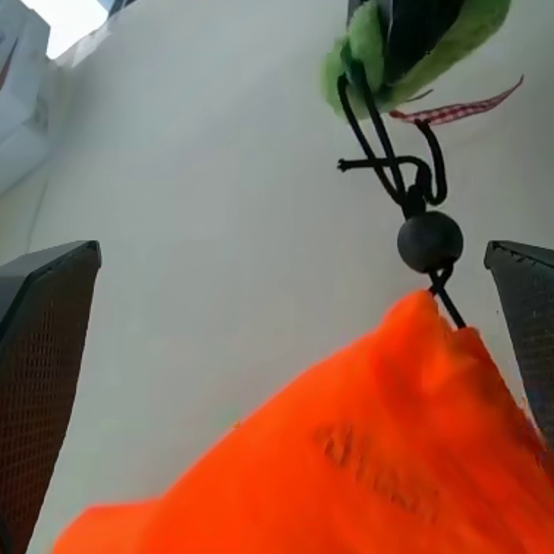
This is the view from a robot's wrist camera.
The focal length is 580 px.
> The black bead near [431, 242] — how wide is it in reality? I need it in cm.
My estimate is 1.6 cm.
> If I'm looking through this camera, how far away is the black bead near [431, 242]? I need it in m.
0.149 m or so.
